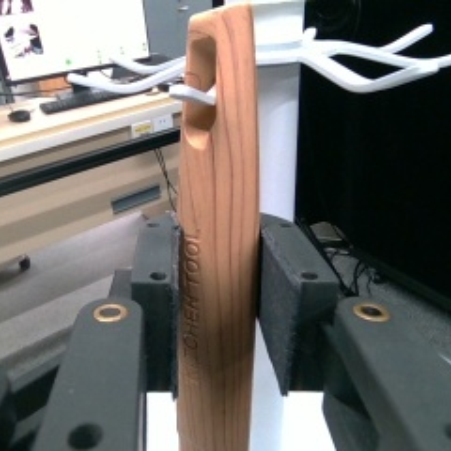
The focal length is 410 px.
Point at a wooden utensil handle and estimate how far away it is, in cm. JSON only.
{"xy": [220, 233], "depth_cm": 9.0}
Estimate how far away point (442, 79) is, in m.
0.980
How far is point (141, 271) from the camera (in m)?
0.080
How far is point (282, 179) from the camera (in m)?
0.130
